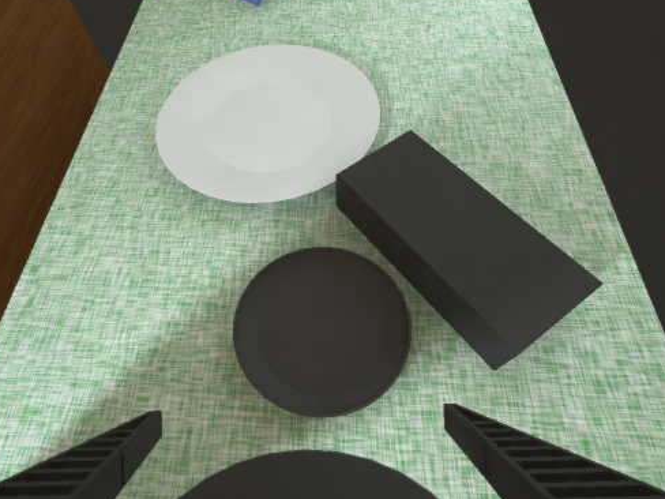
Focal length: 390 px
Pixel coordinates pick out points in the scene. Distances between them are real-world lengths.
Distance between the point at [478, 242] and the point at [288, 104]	29.1 centimetres
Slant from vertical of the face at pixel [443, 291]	1 deg
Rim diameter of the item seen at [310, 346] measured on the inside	14.5 centimetres
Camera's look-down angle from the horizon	59 deg
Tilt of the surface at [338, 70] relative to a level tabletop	18 deg
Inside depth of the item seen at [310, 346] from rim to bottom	1.4 centimetres
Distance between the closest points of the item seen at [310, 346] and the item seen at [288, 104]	5.8 centimetres
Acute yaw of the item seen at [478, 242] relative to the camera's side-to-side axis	53 deg
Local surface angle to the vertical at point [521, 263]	90 deg
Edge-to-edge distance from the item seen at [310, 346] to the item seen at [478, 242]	1.7 centimetres
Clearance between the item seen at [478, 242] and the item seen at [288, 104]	1.4 centimetres
